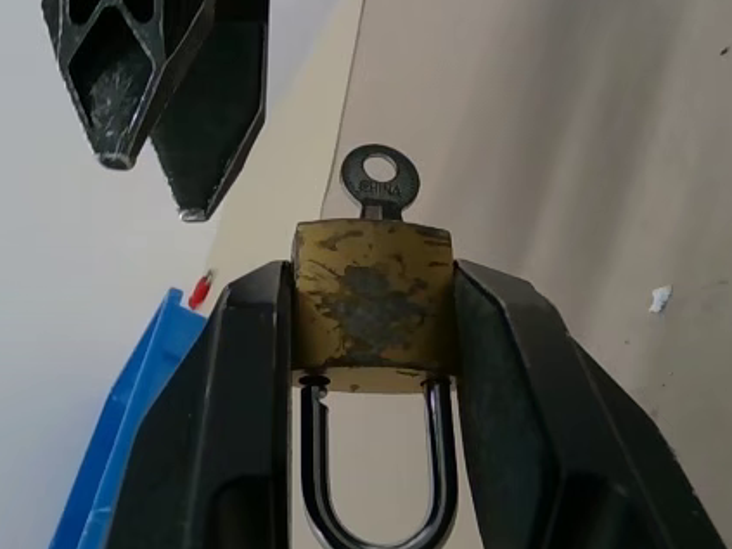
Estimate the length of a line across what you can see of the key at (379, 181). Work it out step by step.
True span ≈ 1.2 cm
Edges: (343, 181), (419, 181)
Span in the image = 419 - 343 = 76 px
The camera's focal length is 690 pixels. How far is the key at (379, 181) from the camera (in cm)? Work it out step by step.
Depth = focal length × true span / span in the image = 690 × 1.2 / 76 = 10.9 cm
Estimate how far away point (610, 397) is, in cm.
6.8
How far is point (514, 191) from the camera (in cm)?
21.5
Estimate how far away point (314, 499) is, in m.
0.088
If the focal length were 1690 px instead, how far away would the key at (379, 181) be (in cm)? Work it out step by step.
Depth = focal length × true span / span in the image = 1690 × 1.2 / 76 = 26.7 cm
